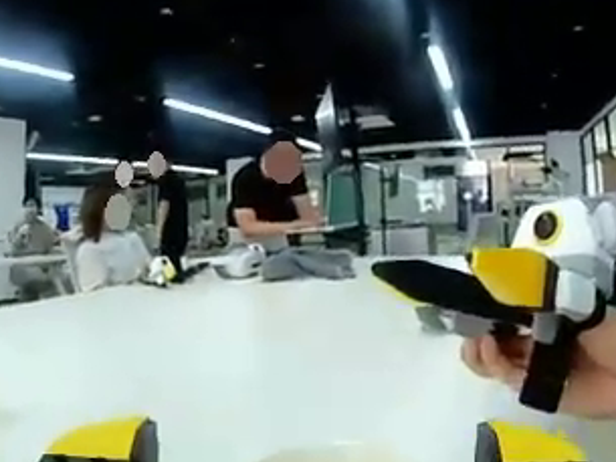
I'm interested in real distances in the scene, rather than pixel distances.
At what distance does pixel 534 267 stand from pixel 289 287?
0.988 m

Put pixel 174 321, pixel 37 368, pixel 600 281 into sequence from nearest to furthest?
pixel 600 281 → pixel 37 368 → pixel 174 321

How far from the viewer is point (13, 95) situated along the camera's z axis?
13.126 ft

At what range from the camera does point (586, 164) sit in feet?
17.426

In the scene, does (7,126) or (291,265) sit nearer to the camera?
(291,265)

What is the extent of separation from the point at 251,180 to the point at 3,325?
5.607 ft

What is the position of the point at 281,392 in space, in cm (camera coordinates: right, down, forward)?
(-3.0, 17.7, 44.6)

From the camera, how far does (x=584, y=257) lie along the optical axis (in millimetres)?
239

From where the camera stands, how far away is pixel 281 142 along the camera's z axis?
2355 mm

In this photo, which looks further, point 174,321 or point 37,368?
point 174,321

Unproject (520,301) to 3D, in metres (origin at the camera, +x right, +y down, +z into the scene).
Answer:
(0.100, 0.034, 0.184)

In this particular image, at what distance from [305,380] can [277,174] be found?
1913 millimetres

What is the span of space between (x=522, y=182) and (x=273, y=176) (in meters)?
3.900

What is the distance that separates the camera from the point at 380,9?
123.66 inches

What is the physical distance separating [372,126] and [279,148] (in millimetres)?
3137

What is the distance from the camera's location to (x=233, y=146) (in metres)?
5.660

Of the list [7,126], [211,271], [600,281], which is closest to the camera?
[600,281]

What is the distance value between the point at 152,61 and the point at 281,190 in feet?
8.207

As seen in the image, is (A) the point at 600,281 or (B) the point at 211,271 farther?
(B) the point at 211,271

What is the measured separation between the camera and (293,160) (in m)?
2.347

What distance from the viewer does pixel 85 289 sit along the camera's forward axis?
5.415 ft

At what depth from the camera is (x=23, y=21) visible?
8.429ft

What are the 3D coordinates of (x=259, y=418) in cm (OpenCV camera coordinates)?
(-4.7, 17.9, 38.0)
